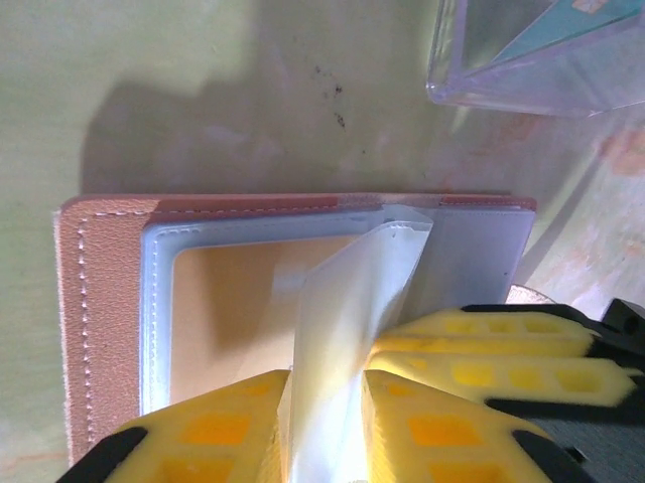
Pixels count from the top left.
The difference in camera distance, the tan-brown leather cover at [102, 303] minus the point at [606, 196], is -14 centimetres.
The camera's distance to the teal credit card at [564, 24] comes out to 10 centimetres.
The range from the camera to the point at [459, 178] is 13 centimetres.
